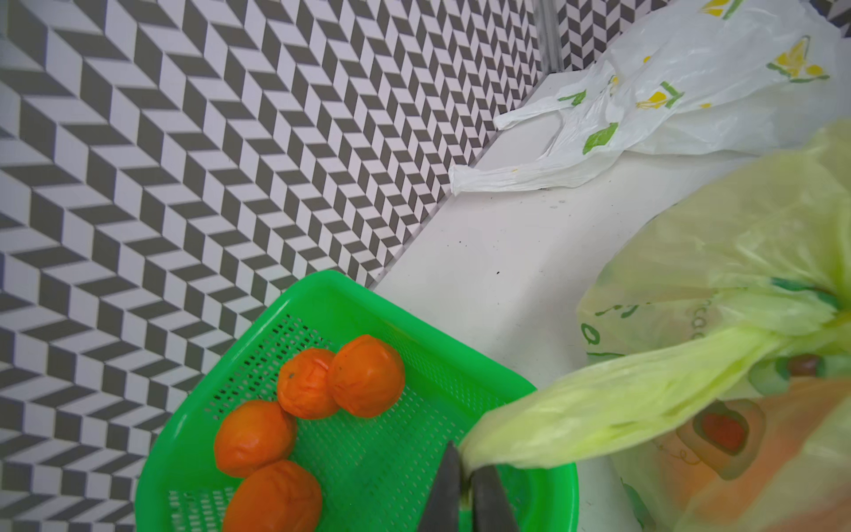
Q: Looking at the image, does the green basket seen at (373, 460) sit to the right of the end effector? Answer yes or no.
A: no
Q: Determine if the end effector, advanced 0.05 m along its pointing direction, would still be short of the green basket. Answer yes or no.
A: yes
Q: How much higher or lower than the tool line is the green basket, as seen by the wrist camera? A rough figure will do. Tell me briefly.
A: Nudge it 0.20 m down.
